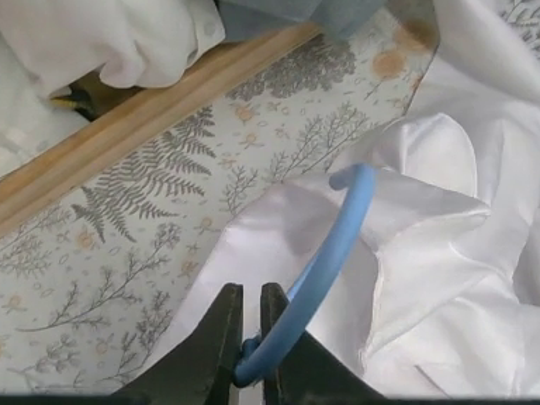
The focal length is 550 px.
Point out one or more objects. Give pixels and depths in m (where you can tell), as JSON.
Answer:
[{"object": "wooden rack", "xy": [92, 148], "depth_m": 0.461}, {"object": "light-blue hanger", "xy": [308, 276]}]

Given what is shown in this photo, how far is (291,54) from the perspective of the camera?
529mm

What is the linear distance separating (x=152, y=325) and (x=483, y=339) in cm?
25.3

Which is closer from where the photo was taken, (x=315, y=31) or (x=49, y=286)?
(x=49, y=286)

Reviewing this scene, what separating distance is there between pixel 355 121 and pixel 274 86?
83 mm

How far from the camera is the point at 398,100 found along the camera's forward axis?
0.503 meters

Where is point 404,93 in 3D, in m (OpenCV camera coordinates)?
(0.123, -0.099, 0.505)

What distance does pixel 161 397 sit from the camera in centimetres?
7.4

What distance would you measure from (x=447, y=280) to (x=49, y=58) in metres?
0.328

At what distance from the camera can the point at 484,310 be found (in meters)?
0.356

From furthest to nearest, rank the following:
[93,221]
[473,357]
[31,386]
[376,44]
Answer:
[376,44], [93,221], [31,386], [473,357]

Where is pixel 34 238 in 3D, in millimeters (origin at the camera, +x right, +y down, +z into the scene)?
(-209, 32, 479)

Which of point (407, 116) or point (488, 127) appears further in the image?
point (407, 116)

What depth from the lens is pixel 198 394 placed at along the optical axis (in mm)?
75

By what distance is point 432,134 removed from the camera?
0.315 metres

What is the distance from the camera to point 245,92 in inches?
20.36

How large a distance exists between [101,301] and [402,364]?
0.249 m

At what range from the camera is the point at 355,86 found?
511 mm
